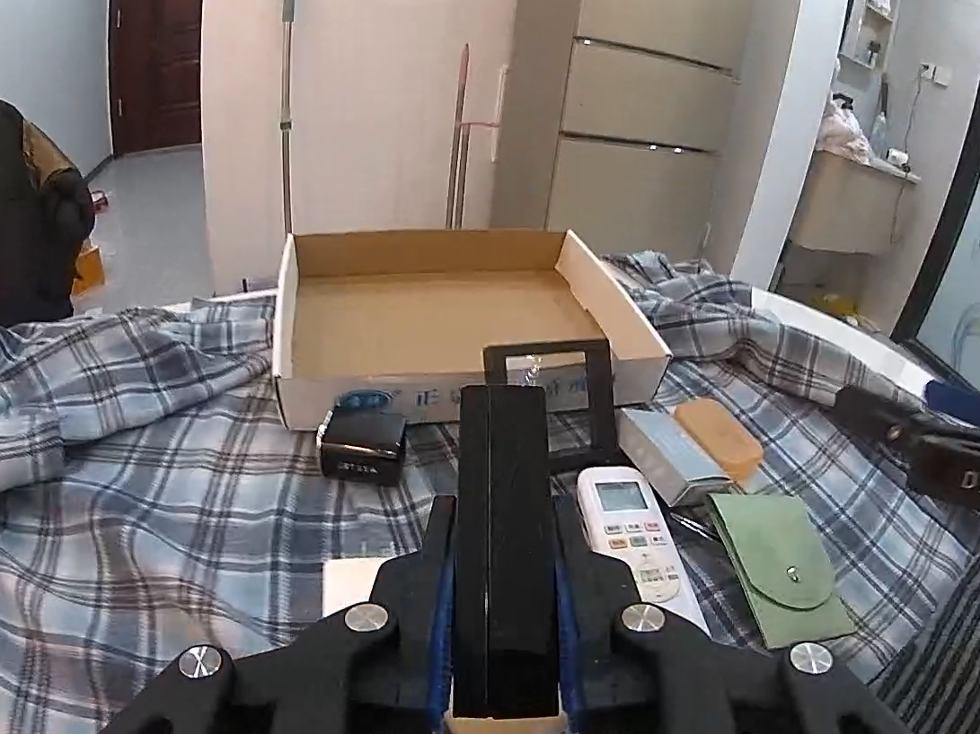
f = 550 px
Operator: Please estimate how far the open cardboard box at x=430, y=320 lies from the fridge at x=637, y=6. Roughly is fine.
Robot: 1155 mm
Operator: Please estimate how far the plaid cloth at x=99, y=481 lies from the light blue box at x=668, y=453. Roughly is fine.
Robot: 311 mm
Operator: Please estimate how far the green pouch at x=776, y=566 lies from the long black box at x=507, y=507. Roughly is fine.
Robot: 213 mm
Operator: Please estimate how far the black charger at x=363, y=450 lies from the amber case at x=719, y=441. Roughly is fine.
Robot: 206 mm
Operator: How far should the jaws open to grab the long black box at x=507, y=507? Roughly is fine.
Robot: 17 mm
